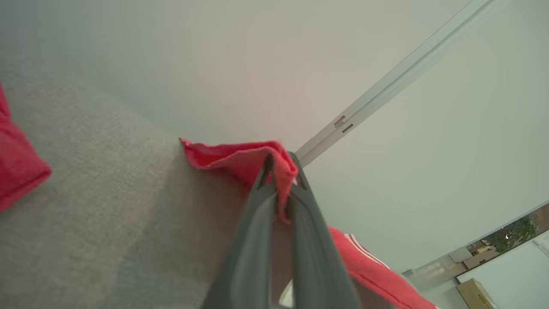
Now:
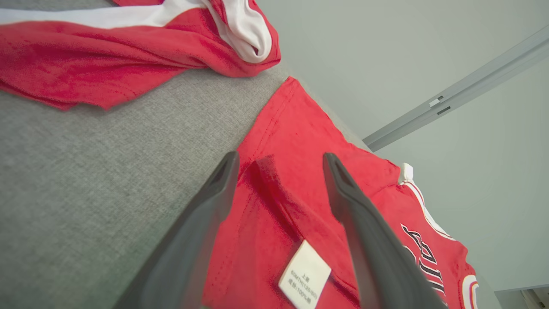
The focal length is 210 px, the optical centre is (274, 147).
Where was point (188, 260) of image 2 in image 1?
on the gripper
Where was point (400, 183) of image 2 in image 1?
hidden
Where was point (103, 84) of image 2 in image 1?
out of view
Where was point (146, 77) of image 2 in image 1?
out of view
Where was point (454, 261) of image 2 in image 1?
out of view
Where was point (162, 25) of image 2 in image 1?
out of view
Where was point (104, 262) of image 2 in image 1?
out of view
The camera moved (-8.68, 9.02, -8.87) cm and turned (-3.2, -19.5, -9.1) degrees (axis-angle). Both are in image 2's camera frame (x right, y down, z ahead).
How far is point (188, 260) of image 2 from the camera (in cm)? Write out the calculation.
Match in image 1: it moves with the camera, so can't triangulate
Depth by eye ≈ 6.0 cm
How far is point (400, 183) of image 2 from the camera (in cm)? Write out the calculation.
Match in image 1: hidden, so can't triangulate
Depth by eye ≈ 33.6 cm
